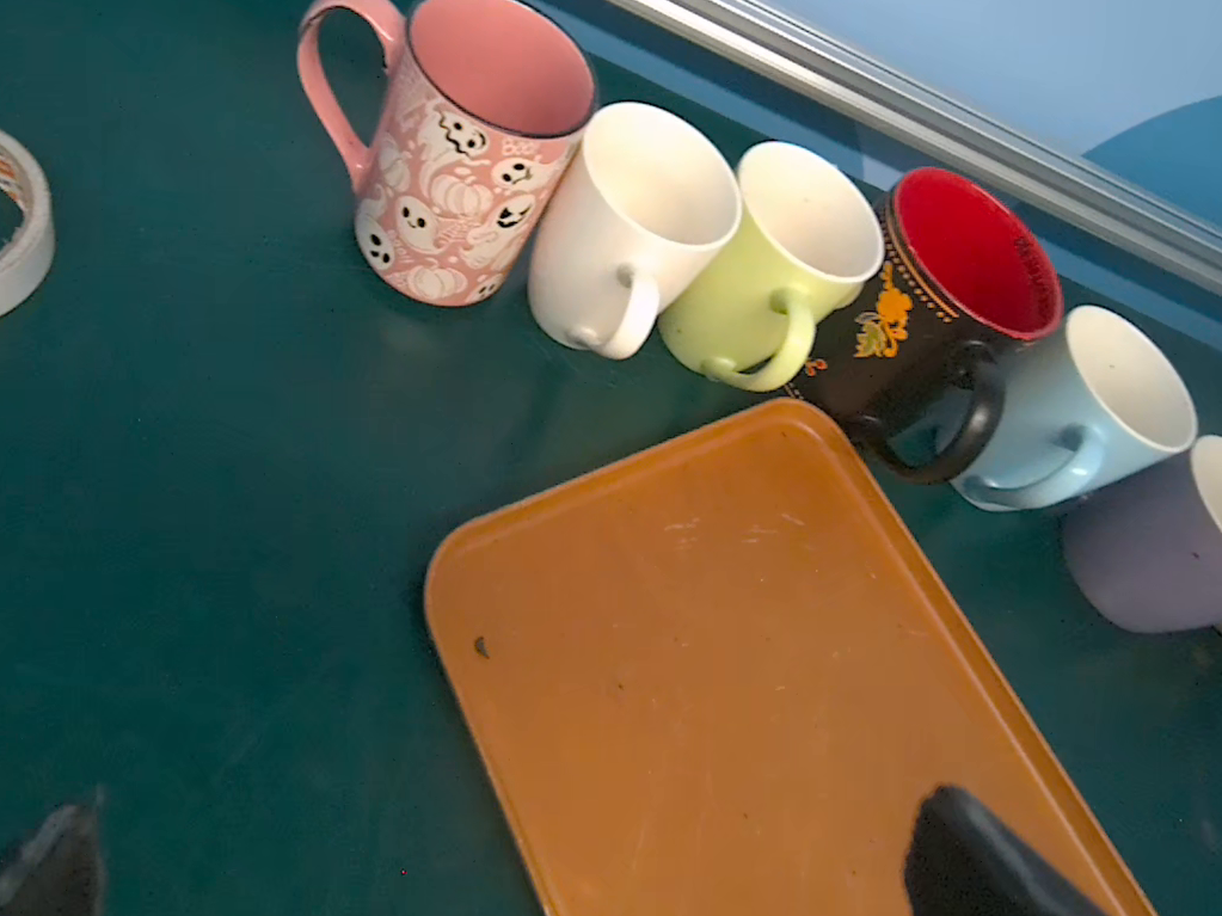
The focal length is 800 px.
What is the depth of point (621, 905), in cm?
30.0
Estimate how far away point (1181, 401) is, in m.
0.423
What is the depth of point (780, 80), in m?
0.510
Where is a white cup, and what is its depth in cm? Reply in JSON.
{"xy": [1099, 416], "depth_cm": 39.2}
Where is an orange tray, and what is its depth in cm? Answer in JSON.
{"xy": [725, 674], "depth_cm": 36.2}
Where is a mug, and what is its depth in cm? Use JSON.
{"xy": [462, 161], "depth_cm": 32.5}
